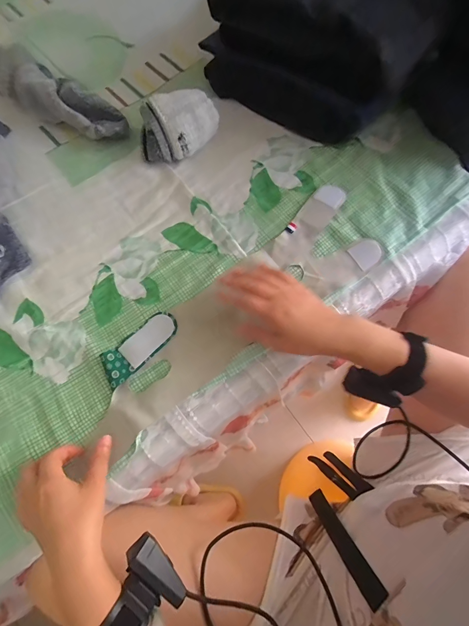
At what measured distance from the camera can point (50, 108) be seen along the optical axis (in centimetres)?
50.2

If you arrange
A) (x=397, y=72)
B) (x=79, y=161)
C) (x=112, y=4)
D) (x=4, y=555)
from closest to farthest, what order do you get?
(x=4, y=555) → (x=397, y=72) → (x=79, y=161) → (x=112, y=4)

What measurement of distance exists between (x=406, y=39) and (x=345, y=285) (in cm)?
31.8

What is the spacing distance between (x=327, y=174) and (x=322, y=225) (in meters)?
0.093

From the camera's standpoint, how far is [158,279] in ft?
1.501

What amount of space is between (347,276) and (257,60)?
14.08 inches

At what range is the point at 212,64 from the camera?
1.801 feet

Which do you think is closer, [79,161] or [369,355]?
[369,355]

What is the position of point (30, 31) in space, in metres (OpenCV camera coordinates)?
(-0.407, -0.561, 0.624)

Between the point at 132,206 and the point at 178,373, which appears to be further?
the point at 132,206

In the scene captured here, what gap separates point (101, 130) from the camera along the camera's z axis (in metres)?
0.500

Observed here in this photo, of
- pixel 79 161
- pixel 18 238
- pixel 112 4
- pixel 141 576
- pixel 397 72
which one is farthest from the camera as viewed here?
pixel 112 4

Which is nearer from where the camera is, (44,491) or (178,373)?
(44,491)

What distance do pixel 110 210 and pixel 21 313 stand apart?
203mm

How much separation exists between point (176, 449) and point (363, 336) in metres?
0.266

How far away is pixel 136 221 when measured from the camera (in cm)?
49.7

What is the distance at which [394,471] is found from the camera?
17.27 inches

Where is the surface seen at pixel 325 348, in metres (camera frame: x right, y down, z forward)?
(0.102, 0.040, 0.349)

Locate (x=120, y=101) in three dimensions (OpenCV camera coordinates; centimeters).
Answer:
(-20.7, -38.2, 56.4)

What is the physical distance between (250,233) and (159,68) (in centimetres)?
39.2

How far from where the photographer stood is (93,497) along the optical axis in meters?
0.329

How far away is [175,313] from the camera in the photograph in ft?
1.414

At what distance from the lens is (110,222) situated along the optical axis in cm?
49.5
